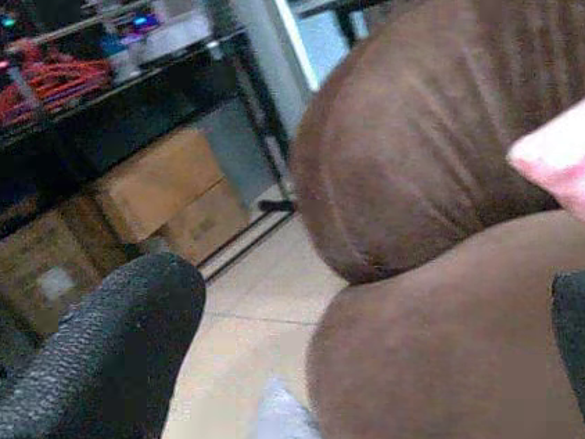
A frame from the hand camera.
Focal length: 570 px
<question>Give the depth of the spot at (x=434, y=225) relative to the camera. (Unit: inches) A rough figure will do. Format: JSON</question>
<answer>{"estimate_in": 31}</answer>
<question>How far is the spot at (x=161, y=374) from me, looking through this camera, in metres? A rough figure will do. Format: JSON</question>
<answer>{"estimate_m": 0.08}</answer>
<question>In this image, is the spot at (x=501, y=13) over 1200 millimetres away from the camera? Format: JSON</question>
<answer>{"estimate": false}</answer>
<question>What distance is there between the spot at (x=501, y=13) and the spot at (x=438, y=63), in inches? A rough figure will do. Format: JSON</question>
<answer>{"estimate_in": 4}</answer>
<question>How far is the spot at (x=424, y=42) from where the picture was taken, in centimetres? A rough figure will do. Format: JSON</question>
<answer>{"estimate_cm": 78}</answer>
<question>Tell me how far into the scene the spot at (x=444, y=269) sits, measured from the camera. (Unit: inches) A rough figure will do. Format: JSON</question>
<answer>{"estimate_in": 29}</answer>
